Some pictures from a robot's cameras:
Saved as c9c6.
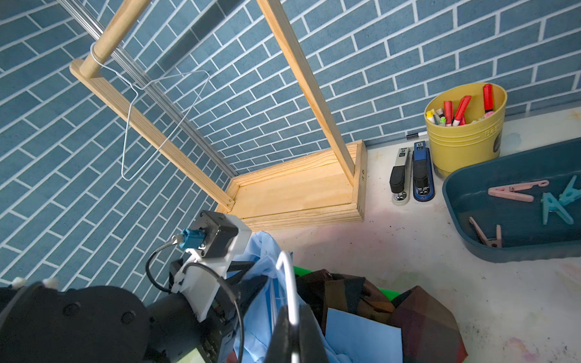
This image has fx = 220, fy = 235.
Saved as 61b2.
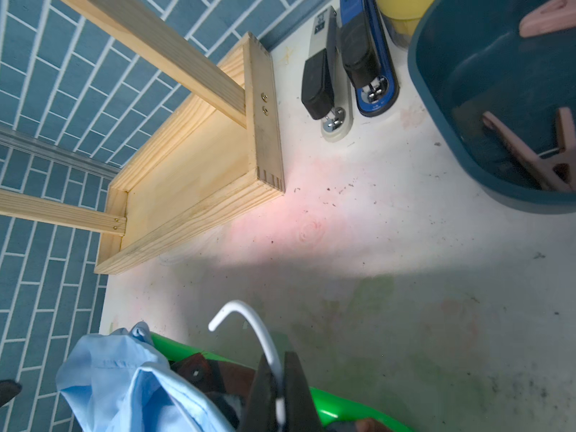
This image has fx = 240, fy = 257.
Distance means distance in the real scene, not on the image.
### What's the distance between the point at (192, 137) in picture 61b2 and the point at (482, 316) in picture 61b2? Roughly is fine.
0.52 metres

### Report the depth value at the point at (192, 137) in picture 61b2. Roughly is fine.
0.51 metres

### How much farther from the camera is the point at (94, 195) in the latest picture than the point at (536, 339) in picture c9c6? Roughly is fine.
0.45 metres

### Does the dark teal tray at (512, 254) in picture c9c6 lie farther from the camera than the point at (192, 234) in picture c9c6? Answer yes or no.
yes

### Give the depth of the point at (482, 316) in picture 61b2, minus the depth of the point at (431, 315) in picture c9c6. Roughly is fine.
-0.08 metres

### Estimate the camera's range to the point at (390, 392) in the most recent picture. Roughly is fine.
0.20 metres

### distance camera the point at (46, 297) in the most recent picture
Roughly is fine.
0.59 metres

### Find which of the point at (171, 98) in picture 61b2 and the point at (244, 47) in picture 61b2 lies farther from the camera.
the point at (171, 98) in picture 61b2

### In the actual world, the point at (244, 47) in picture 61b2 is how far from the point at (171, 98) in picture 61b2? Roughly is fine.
0.26 metres

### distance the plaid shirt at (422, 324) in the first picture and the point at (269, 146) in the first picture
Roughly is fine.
0.72 metres

